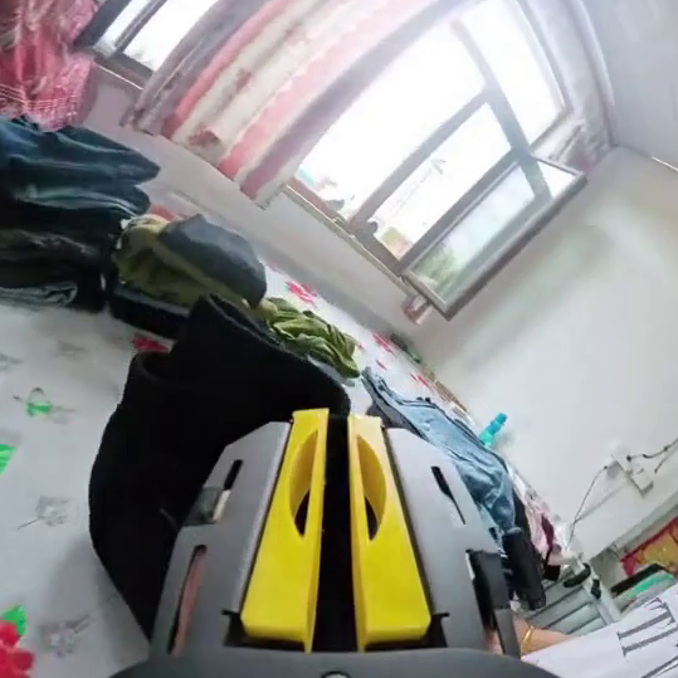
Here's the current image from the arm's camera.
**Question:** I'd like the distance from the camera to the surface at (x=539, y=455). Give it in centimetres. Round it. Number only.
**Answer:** 213

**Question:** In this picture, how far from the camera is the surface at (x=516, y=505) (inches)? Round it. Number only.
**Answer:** 45

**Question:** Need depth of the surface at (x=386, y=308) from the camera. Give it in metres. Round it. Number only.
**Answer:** 2.78

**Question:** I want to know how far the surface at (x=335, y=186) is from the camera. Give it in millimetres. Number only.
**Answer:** 2434

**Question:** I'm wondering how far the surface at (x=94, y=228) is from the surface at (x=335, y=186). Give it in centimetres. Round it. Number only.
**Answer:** 205

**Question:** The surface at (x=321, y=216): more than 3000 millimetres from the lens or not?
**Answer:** No.

